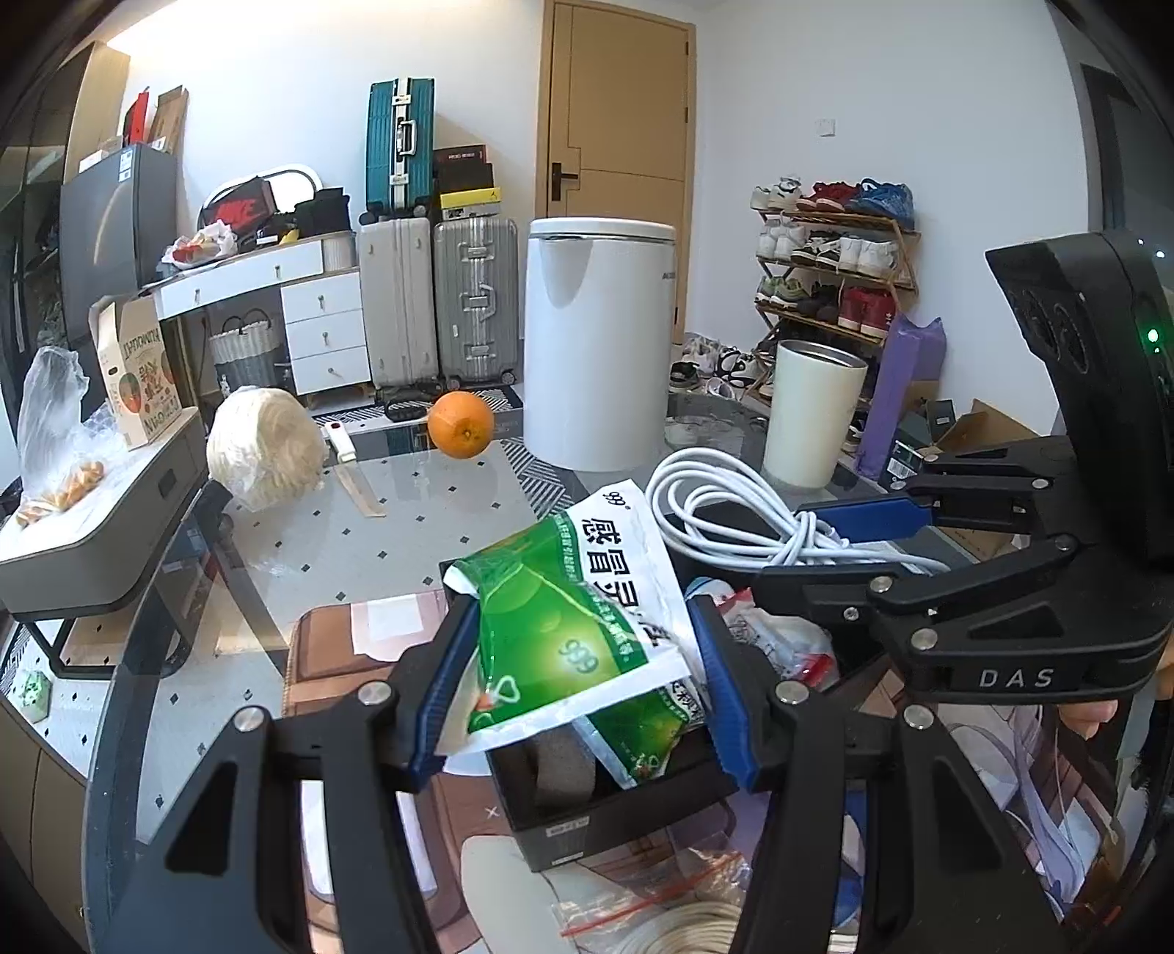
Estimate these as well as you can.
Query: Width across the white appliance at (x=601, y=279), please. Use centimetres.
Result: Probably around 13.2 centimetres.
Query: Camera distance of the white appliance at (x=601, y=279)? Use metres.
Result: Roughly 0.331 metres.
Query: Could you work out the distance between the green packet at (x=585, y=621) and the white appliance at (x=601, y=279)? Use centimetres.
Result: About 30.6 centimetres apart.
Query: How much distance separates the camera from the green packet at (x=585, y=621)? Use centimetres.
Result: Close to 9.3 centimetres.
